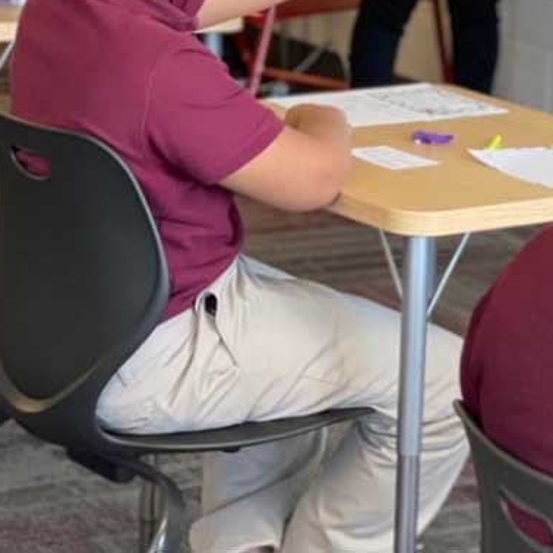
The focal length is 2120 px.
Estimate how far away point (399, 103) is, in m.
2.963
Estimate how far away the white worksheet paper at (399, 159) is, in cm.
261.9
